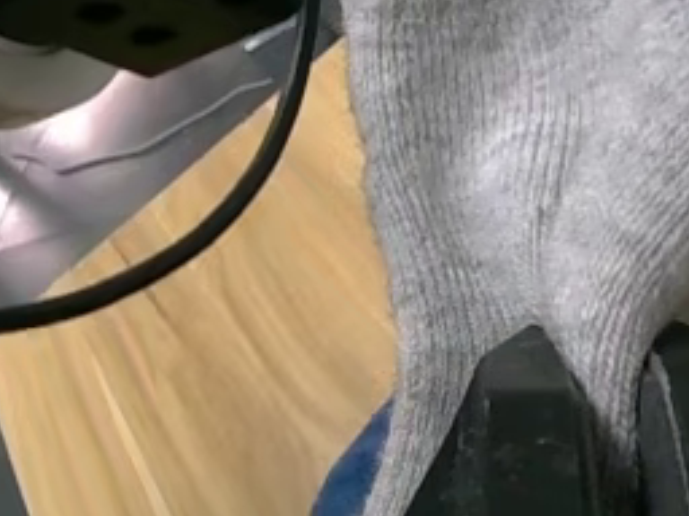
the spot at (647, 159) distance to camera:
8.7 cm.
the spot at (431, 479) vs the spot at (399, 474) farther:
The spot at (399, 474).
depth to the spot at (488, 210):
10.2 cm.
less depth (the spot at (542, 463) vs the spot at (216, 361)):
The spot at (542, 463).
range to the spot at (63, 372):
49.0 cm.
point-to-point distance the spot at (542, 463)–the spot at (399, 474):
3.2 cm.
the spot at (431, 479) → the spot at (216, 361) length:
37.2 cm.
